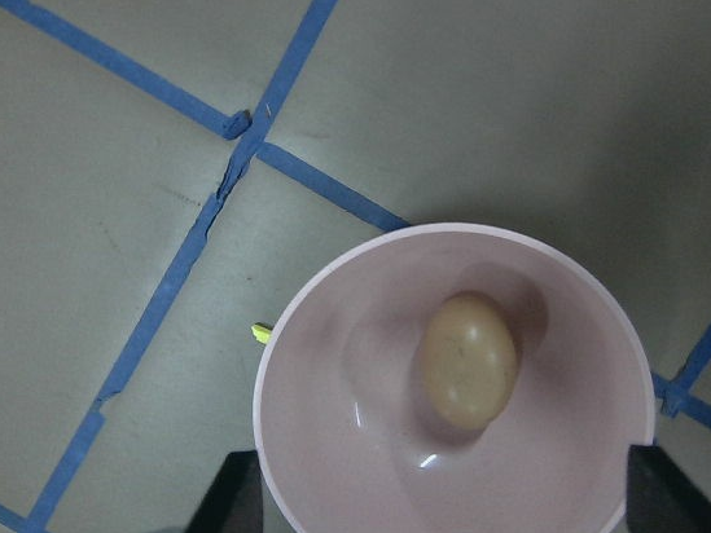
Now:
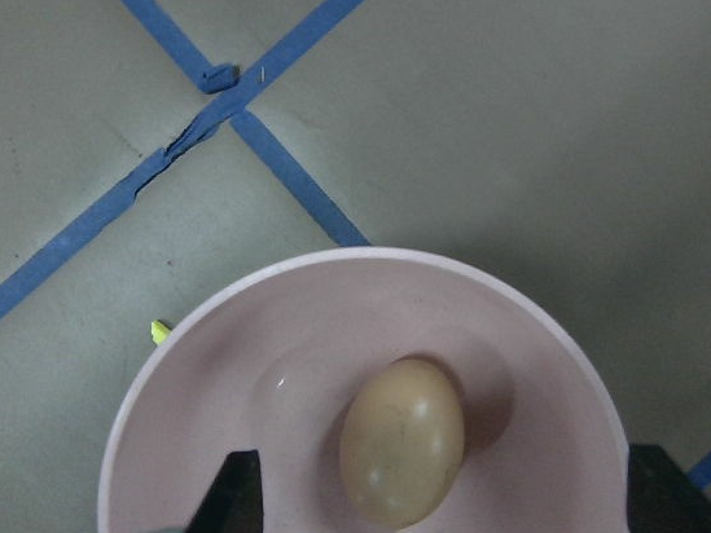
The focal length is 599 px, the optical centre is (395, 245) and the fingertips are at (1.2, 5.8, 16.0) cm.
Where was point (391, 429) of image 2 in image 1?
[453, 356]
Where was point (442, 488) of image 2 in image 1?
[506, 386]
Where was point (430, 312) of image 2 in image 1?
[459, 258]
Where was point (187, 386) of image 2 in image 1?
[293, 367]
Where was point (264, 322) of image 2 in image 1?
[335, 305]
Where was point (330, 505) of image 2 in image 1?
[429, 422]
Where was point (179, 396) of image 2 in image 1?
[290, 376]
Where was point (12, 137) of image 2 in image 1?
[101, 221]
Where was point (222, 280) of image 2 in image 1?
[292, 280]
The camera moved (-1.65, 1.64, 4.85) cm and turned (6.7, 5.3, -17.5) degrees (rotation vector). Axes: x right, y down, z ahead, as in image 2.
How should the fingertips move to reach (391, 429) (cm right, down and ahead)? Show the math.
Same point in image 1: (453, 356)
Lens distortion: small
With the camera's turn undone = (453, 356) rotated by (-6.7, -5.3, 17.5) degrees = (351, 433)
Disparity in x = 351 - 391 = -40 px
Pixels from centre = 351 - 395 = -44 px
Depth = (focal length * move right - pixels from centre * move ahead) / disparity = (599 * (-1.65) - (-44) * 4.85) / (-40) = (-988.35 - (-213.4)) / (-40) = -774.95 / (-40) = 19.4 cm
Right of the camera = (x - centre x) * depth / focal length = (391 - 395) * 19.4 / 599 = -0.1 cm
Down from the camera = (y - centre y) * depth / focal length = (429 - 245) * 19.4 / 599 = 6.0 cm
From the fingertips = (right, down, depth) - fingertips = (-0.1, 6.0, 19.4) - (1.2, 5.8, 16.0) = (-1.3, 0.2, 3.4) cm
Is that point where the fingertips would close? no
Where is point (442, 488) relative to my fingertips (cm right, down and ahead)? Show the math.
Same point in image 1: (506, 386)
Lens distortion: small
With the camera's turn undone = (506, 386) rotated by (-6.7, -5.3, 17.5) degrees = (394, 479)
Disparity in x = 394 - 442 = -48 px
Pixels from centre = 394 - 395 = -1 px
Depth = (focal length * move right - pixels from centre * move ahead) / disparity = (599 * (-1.65) - (-1) * 4.85) / (-48) = (-988.35 - (-4.85)) / (-48) = -983.5 / (-48) = 20.5 cm
Right of the camera = (x - centre x) * depth / focal length = (442 - 395) * 20.5 / 599 = 1.6 cm
Down from the camera = (y - centre y) * depth / focal length = (488 - 245) * 20.5 / 599 = 8.3 cm
From the fingertips = (right, down, depth) - fingertips = (1.6, 8.3, 20.5) - (1.2, 5.8, 16.0) = (0.4, 2.5, 4.5) cm
Is that point where the fingertips would close? no
